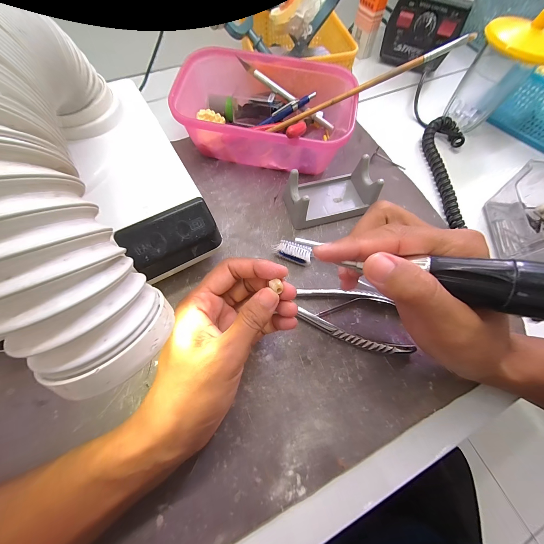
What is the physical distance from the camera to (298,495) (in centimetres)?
17.2

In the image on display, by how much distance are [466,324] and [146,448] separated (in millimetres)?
180

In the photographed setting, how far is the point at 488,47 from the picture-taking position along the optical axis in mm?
263

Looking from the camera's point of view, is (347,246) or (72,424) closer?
(347,246)

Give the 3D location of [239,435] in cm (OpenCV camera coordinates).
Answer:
(-2.6, 13.1, 18.5)

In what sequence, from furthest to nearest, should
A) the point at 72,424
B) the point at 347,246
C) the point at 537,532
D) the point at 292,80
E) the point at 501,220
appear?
1. the point at 537,532
2. the point at 292,80
3. the point at 501,220
4. the point at 72,424
5. the point at 347,246

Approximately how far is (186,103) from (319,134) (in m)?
0.169

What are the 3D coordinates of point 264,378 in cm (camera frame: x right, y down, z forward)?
(-0.6, 9.3, 20.2)

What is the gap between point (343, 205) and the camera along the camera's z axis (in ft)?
0.875

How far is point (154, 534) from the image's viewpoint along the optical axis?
160 mm

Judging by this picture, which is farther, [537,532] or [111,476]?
[537,532]

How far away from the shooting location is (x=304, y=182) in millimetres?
288

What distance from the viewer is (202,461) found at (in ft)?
0.584

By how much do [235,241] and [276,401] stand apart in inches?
6.29

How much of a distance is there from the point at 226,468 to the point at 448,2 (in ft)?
1.957

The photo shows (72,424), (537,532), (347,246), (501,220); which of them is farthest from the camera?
(537,532)

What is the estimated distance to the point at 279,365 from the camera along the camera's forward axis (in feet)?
0.676

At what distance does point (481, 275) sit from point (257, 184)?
0.237 meters

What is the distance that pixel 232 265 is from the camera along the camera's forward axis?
0.172 metres

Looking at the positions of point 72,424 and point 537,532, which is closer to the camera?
point 72,424

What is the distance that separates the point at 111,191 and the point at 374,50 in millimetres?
479

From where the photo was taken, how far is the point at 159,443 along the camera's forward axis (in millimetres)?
129

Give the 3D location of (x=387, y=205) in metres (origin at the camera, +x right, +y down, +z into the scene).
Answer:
(0.074, -0.043, 0.148)
